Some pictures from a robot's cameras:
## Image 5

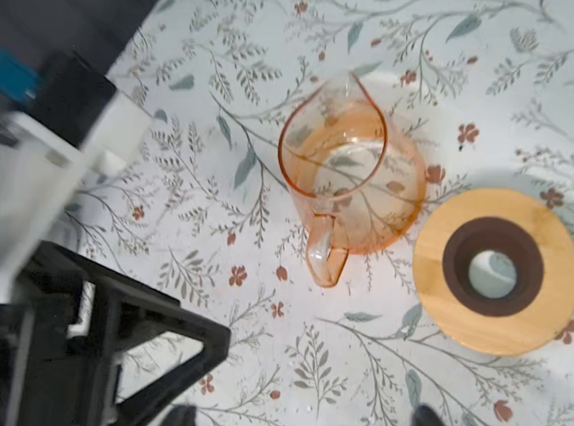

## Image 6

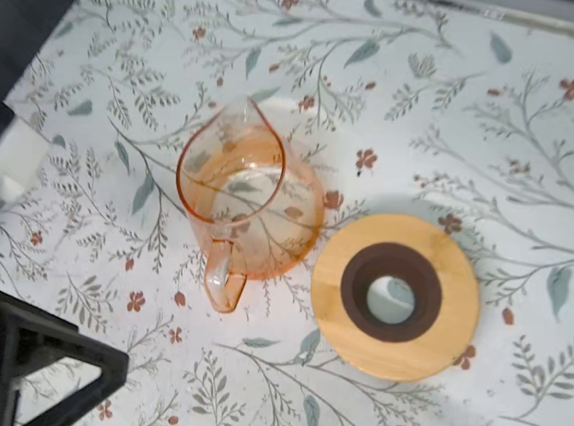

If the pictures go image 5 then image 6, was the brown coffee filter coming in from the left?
no

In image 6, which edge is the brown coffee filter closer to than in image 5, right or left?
left

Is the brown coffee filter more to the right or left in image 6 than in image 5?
left

